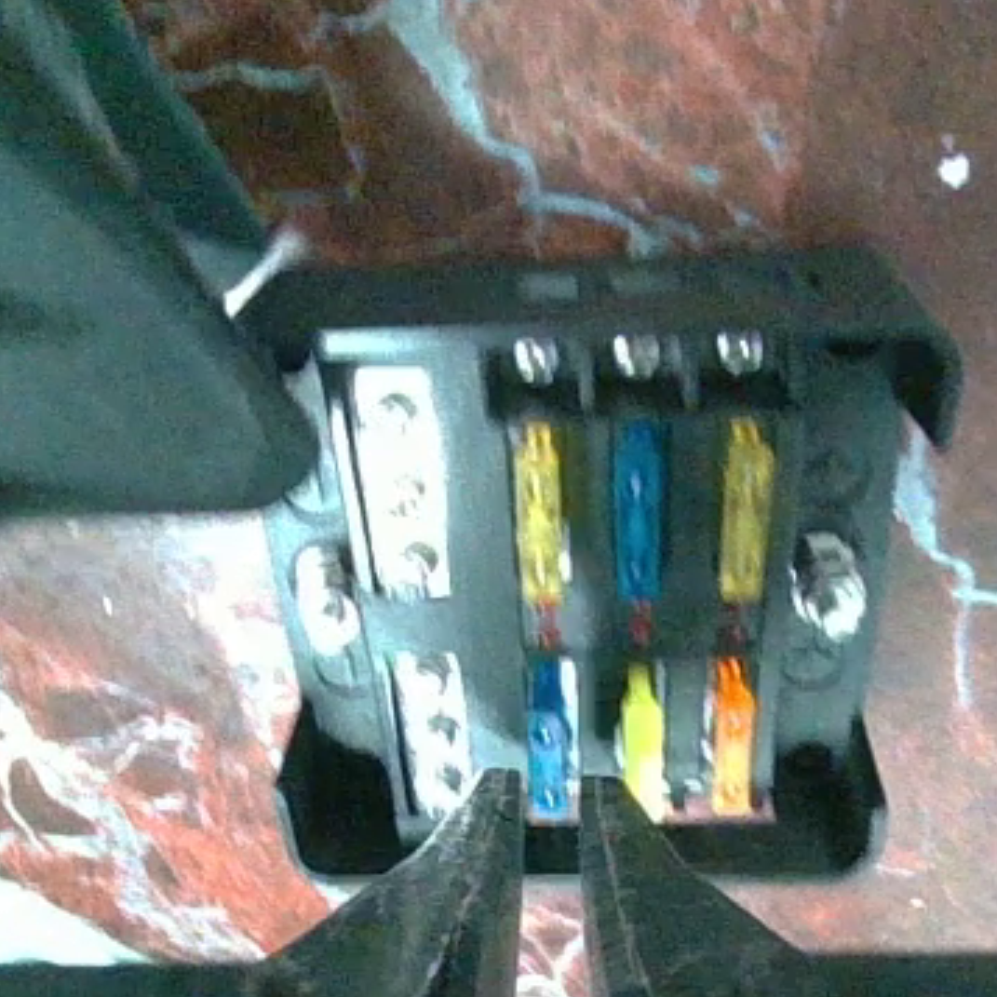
Input: How far apart sideways are the gripper tips and the fuse box at (x=579, y=551), and in what direction? [mm]
Output: 8 millimeters right
Input: So if I just push forward from here, do I pass within 40 millimeters of the yellow fuse at (x=752, y=456)? Answer yes or no.
Output: no
Input: So if I just push forward from here, do I pass within 20 millimeters of the blue fuse at (x=640, y=467)? Answer yes or no.
Output: no
Input: Measured only along the gripper's pointing direction, how far away from the fingertips is the blue fuse at (x=640, y=467)? [mm]
Output: 19 millimeters
Input: With 30 millimeters more along my pointing direction, would I still be short of the fuse box at (x=579, y=551)? Answer yes or no.
Output: no
Input: If we only count the gripper's forward direction, how far is the yellow fuse at (x=752, y=456) from the fingertips? [mm]
Output: 18 millimeters
